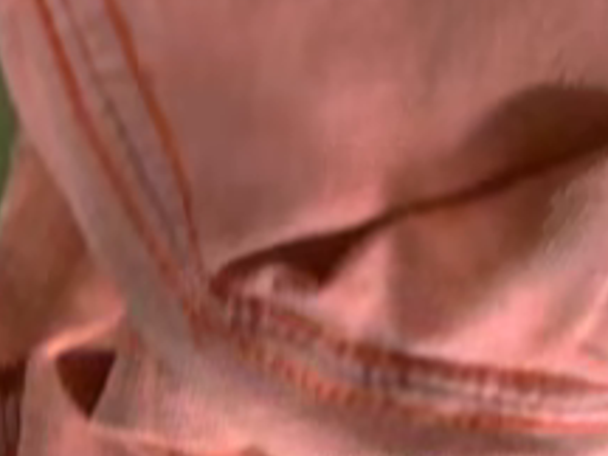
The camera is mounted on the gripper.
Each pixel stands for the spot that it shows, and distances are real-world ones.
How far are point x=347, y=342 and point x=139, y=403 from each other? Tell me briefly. The straight-line distance between point x=347, y=342 and point x=139, y=403 is 3.0 centimeters.
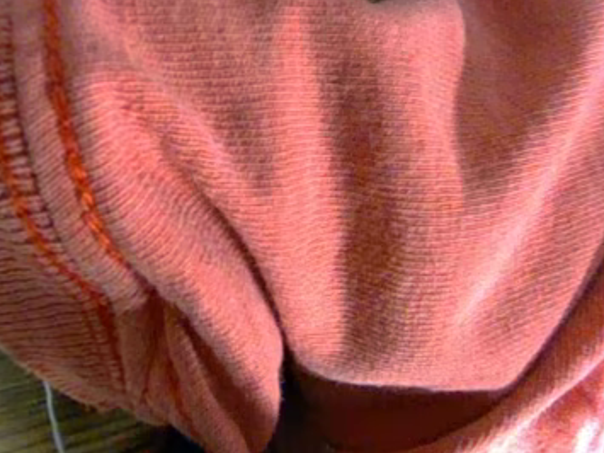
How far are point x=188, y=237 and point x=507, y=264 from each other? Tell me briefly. The straight-line distance between point x=188, y=237 and point x=507, y=264 is 5.8 centimeters.
